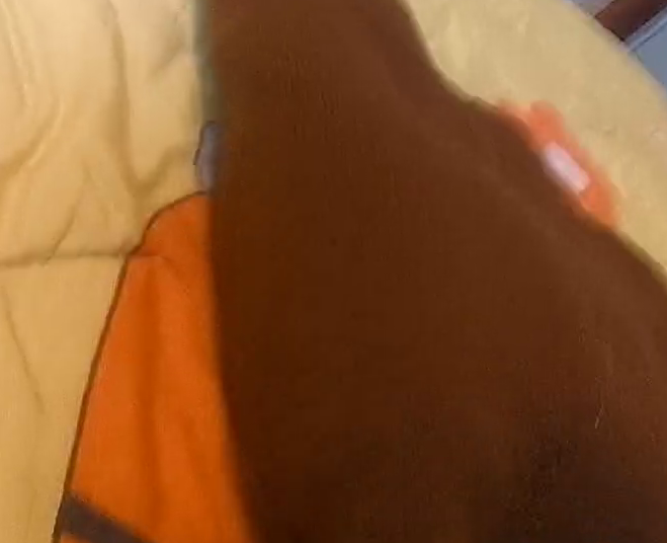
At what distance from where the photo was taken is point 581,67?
20.02 inches

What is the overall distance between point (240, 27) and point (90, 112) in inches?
2.39

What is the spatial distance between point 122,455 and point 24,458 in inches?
0.84

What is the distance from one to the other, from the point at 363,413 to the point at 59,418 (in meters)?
0.063

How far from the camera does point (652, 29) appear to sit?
1.512 meters

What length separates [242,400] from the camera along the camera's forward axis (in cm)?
16.5

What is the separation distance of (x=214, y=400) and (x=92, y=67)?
4.16 inches

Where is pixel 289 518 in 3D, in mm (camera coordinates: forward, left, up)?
(147, 9, -49)

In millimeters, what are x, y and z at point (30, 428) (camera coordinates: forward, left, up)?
(136, 59, -28)

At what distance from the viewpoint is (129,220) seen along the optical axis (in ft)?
0.601

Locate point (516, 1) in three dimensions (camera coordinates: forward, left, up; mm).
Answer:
(501, -121, 194)

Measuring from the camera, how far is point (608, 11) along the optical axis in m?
1.573

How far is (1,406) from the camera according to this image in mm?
135

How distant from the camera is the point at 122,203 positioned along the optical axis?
7.29 inches

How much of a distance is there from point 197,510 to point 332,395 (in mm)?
37

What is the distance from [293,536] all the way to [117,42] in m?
0.156

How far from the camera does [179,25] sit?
0.246m

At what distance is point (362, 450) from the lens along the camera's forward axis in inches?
5.93
